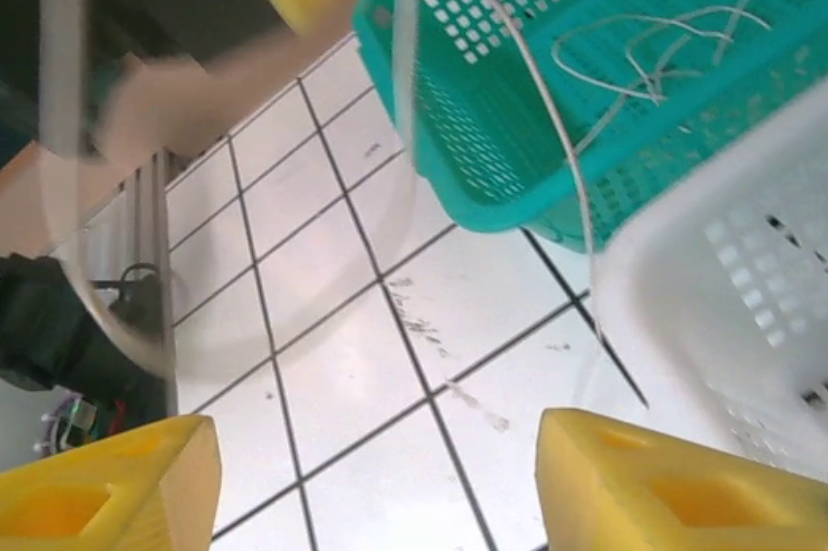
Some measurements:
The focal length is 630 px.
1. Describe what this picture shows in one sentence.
Open yellow gripper jaws face a white surface with a dark grid of lines, with a teal plastic basket and a white plastic basket on the right and dark equipment on the left.
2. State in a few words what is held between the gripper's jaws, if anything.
Nothing, it is empty
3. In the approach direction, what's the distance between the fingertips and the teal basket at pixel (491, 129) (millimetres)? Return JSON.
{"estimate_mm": 348}
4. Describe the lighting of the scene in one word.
Bright
